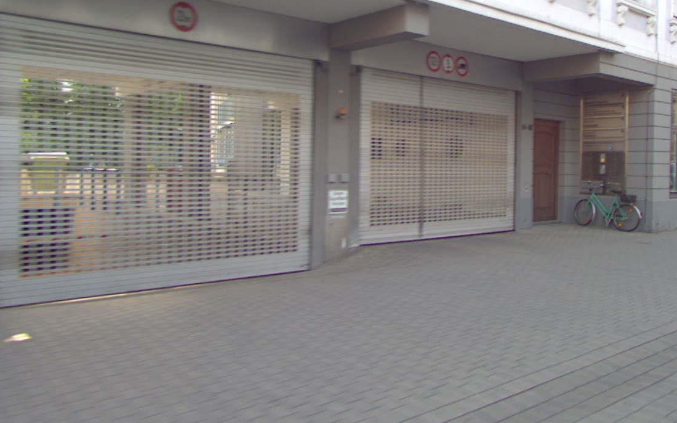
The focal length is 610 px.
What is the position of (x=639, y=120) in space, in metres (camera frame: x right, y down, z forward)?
(7.45, -2.17, 14.66)

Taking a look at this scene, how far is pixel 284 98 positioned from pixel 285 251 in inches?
92.0

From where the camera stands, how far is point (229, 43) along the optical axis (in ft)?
29.0

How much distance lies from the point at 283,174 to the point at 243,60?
181cm

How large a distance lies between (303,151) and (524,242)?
4.45m

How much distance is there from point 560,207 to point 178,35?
10.5 meters

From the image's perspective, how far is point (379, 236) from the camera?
1092 centimetres

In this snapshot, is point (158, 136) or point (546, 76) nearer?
point (158, 136)

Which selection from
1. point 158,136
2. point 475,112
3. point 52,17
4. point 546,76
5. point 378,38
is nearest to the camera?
point 52,17

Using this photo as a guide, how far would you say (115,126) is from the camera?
7980mm

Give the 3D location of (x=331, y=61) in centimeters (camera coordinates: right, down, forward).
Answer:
(-11, -241, 998)

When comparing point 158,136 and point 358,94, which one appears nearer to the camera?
point 158,136

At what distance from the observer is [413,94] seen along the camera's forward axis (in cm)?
1126

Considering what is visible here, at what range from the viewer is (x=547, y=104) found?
46.5 feet

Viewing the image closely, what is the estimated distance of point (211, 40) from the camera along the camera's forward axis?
28.5ft

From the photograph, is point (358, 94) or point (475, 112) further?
point (475, 112)

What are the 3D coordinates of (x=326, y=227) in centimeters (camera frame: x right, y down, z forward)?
(-19, 25, 1013)

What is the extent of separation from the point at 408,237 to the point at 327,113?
2891 mm

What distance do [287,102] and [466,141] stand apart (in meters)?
4.39

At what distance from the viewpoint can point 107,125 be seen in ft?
25.9

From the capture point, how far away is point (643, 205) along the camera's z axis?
13818 millimetres

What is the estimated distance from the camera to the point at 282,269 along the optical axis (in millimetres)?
9758

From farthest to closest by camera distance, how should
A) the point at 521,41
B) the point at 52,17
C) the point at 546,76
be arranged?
the point at 546,76
the point at 521,41
the point at 52,17
